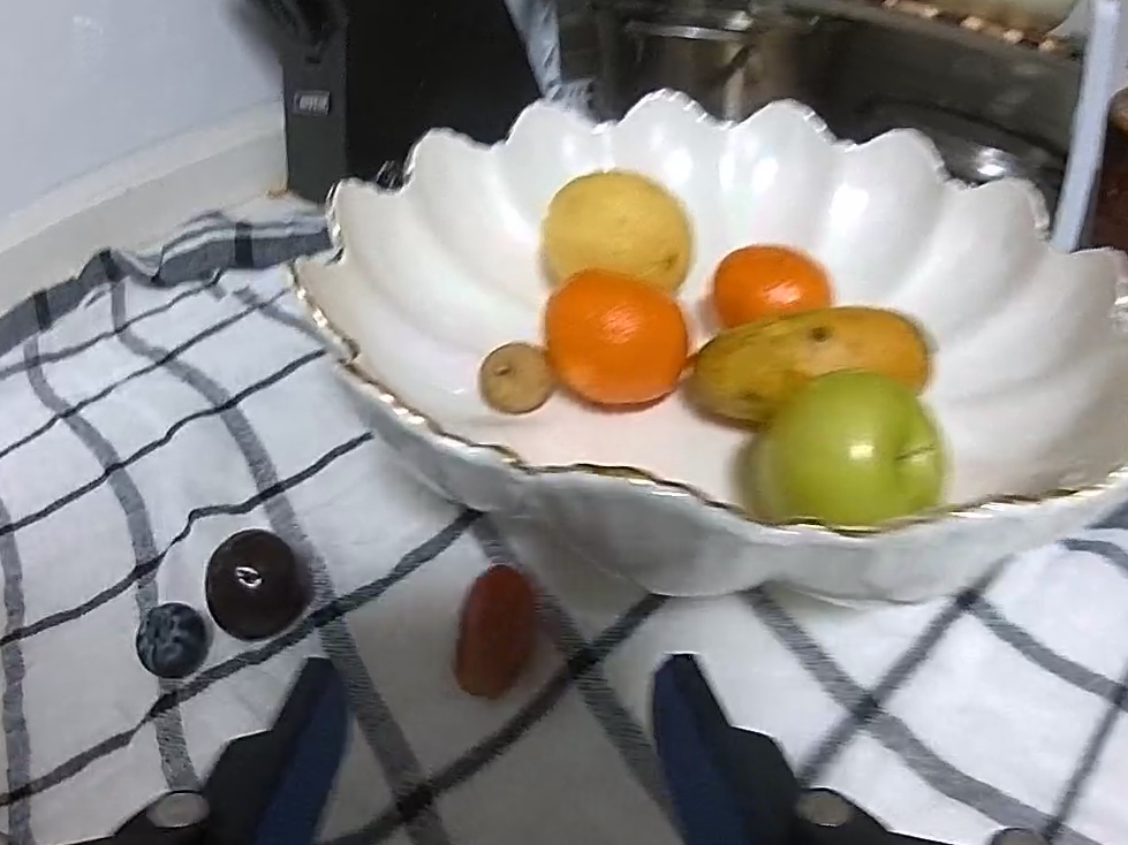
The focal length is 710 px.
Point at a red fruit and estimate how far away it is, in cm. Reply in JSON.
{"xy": [494, 645], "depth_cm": 16.5}
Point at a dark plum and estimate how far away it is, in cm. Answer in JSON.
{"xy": [256, 585], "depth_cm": 17.7}
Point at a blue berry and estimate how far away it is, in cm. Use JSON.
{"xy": [172, 634], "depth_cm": 17.3}
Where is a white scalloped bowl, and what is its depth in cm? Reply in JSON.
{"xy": [1006, 267], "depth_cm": 22.8}
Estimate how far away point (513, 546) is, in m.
0.202
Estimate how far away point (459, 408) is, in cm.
22.1
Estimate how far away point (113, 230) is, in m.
0.396
